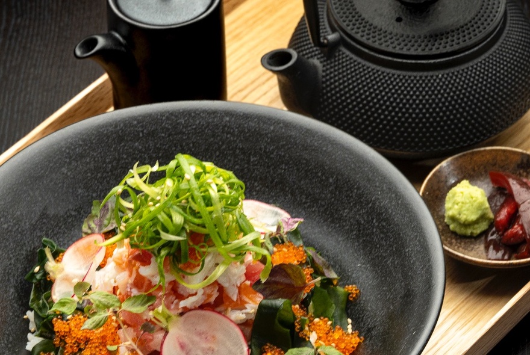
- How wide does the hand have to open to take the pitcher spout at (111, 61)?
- 1.8 centimeters
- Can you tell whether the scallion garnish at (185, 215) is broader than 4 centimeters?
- Yes
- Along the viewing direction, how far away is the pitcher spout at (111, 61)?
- 63.4 centimeters
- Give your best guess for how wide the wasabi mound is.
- 2.6 centimeters
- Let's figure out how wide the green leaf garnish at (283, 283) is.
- 1.7 centimeters
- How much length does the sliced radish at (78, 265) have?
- 4.1 centimeters
